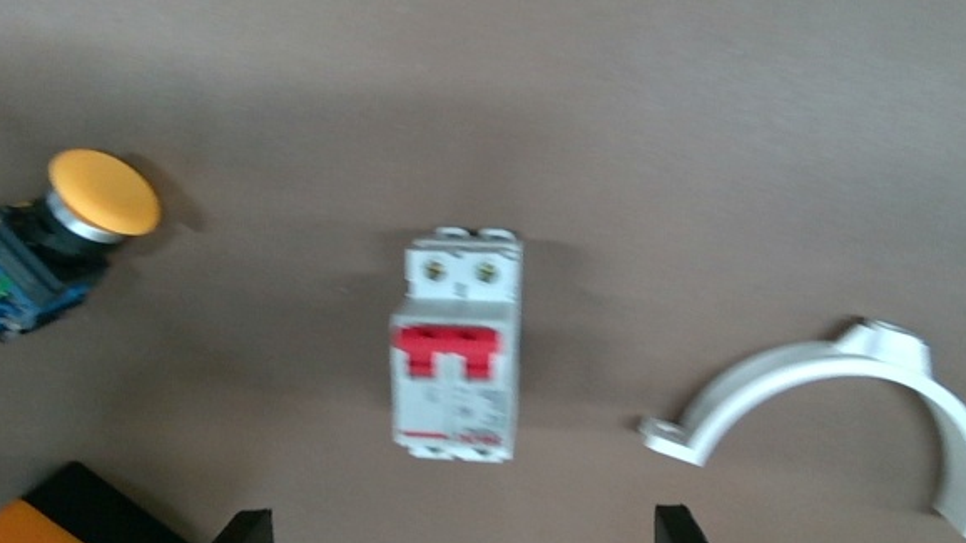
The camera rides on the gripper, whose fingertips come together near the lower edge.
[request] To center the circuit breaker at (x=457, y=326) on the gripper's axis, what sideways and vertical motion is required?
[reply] left by 0.2 in, up by 1.7 in
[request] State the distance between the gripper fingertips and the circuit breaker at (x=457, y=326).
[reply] 2.3 in
